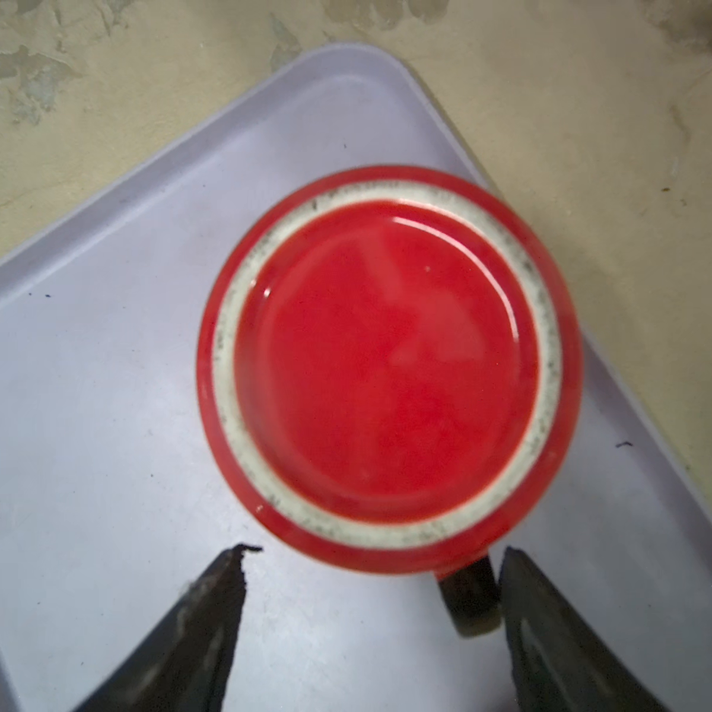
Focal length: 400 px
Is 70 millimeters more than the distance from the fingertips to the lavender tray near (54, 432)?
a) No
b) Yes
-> a
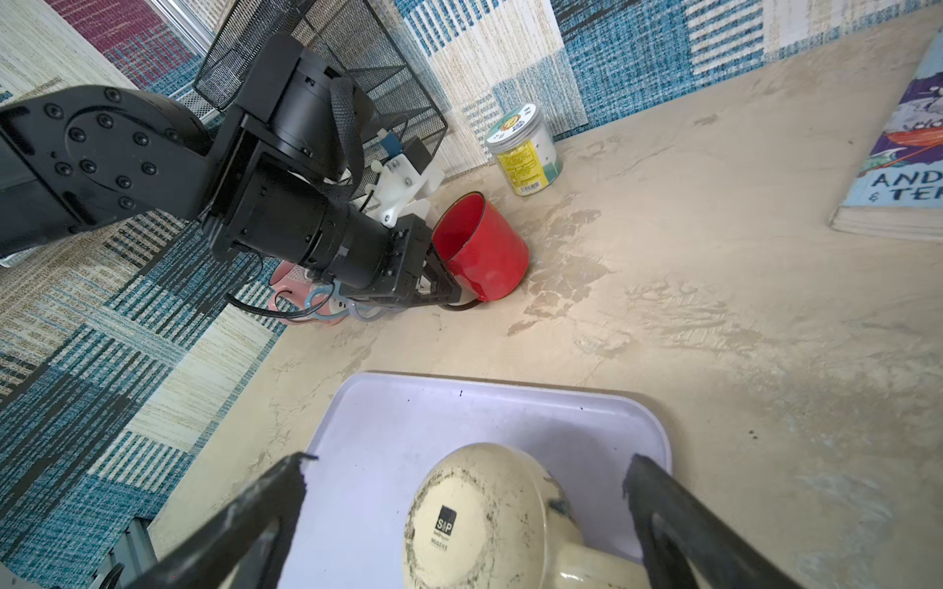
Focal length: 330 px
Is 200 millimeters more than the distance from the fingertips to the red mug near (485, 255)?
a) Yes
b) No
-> b
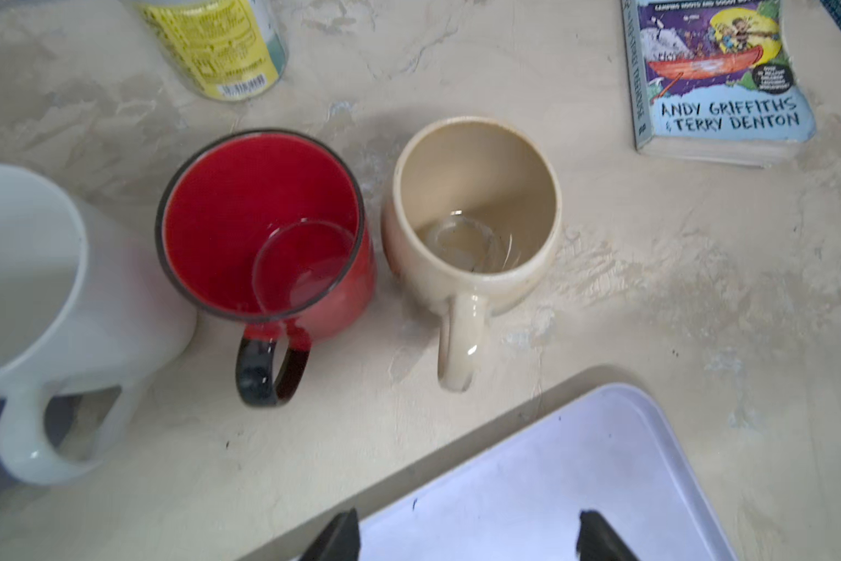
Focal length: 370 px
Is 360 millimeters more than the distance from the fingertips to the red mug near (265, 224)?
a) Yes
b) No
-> a
